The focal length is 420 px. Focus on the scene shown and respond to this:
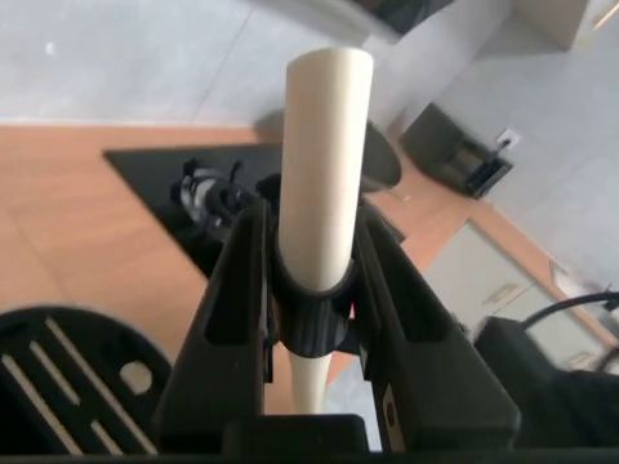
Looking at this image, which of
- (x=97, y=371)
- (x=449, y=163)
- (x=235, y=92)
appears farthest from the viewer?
(x=449, y=163)

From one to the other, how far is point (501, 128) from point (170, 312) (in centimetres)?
151.2

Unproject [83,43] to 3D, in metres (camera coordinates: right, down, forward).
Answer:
(-0.317, -0.266, 0.563)

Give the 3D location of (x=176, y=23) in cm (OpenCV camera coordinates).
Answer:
(-21.0, -32.9, 64.6)

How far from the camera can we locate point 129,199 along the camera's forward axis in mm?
609

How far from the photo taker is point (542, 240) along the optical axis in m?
1.636

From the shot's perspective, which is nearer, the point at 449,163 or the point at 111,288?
the point at 111,288

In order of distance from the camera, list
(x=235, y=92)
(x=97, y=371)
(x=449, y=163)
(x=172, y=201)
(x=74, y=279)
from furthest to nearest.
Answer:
1. (x=449, y=163)
2. (x=235, y=92)
3. (x=172, y=201)
4. (x=74, y=279)
5. (x=97, y=371)

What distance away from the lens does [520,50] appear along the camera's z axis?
155.7cm

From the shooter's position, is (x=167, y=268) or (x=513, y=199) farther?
(x=513, y=199)

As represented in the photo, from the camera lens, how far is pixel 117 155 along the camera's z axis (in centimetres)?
64.8

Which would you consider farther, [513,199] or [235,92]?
[513,199]

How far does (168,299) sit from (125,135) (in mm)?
349

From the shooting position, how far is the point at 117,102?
0.680m

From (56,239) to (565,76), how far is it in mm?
1649

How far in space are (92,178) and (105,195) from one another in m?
0.033

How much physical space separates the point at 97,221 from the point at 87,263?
0.076 meters

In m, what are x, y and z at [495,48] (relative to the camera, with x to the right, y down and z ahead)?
(0.688, -0.680, 1.596)

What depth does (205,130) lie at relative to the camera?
0.864 meters

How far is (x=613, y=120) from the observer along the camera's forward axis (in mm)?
1434

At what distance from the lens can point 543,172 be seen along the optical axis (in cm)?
157.5

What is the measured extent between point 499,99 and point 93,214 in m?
1.526

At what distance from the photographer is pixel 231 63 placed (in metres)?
0.793
